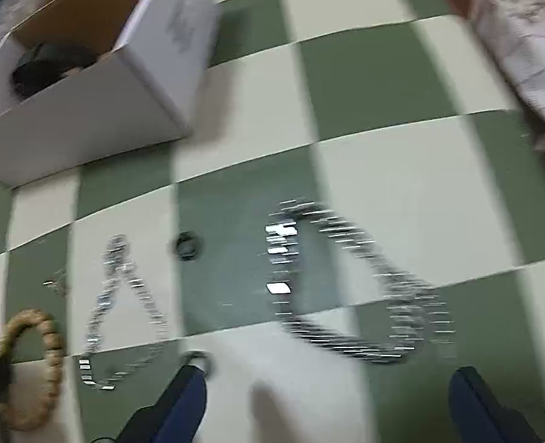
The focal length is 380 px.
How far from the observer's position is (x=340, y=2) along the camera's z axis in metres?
0.22

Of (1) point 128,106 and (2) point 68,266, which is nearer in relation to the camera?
(1) point 128,106

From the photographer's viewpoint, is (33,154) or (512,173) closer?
(512,173)

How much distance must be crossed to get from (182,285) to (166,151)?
80 millimetres

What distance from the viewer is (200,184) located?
0.624 ft

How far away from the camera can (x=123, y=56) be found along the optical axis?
5.73 inches

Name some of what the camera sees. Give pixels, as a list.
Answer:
- black band (47,61)
- thick silver chain (354,284)

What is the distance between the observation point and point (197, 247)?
17.7 cm

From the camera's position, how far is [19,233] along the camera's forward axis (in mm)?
228

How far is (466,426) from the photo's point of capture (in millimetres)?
79

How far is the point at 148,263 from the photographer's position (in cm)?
18.2

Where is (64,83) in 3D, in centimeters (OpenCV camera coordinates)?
(-10.3, -7.0, 15.5)

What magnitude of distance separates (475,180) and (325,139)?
7.4 cm

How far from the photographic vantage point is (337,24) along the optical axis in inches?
8.32

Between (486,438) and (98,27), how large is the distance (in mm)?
336

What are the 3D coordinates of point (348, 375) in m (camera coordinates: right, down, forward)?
(0.029, 0.060, 0.136)

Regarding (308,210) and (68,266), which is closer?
(308,210)

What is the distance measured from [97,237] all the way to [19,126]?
0.280 ft
